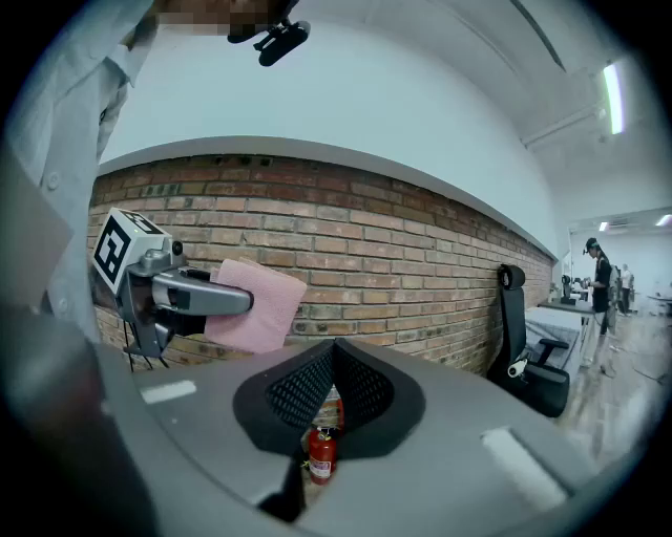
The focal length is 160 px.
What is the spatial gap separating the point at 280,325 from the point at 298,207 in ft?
1.520

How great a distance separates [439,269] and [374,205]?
431mm

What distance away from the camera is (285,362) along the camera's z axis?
72mm

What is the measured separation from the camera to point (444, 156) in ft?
1.735

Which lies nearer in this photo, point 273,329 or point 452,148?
point 273,329

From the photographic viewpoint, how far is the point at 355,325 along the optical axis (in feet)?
1.889

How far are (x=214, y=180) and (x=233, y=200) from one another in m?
0.125

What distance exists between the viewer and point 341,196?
574 mm

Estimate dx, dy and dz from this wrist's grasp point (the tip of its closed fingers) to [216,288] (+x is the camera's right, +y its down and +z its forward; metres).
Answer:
(-0.113, -0.028, 0.029)

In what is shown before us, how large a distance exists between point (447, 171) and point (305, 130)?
57.5 centimetres

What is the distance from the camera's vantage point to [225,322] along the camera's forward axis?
0.149m

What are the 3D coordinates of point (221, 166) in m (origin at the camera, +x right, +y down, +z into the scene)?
(-0.445, -0.373, 0.470)

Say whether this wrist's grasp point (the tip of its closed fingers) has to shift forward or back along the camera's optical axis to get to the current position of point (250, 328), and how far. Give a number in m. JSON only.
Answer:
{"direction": "forward", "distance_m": 0.053}

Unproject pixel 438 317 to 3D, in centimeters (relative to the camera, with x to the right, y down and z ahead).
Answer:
(48.9, 26.0, 67.3)

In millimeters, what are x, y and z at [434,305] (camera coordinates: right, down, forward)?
(454, 198, 666)

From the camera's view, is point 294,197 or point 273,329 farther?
point 294,197

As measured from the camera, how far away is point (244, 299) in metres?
0.150

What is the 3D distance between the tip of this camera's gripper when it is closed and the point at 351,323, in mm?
500

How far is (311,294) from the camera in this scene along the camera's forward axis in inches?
21.32

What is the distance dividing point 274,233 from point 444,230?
30.38 inches

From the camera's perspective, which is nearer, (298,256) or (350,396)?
(350,396)

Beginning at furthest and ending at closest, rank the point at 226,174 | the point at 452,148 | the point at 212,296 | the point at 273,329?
the point at 452,148, the point at 226,174, the point at 273,329, the point at 212,296

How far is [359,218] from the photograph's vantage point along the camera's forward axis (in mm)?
589

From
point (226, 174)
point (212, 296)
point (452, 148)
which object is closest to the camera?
point (212, 296)

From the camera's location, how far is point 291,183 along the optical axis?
1.746 ft

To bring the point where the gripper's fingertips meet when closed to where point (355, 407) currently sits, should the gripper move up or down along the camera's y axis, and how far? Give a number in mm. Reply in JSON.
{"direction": "down", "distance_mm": 33}

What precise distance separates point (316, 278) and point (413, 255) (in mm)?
417
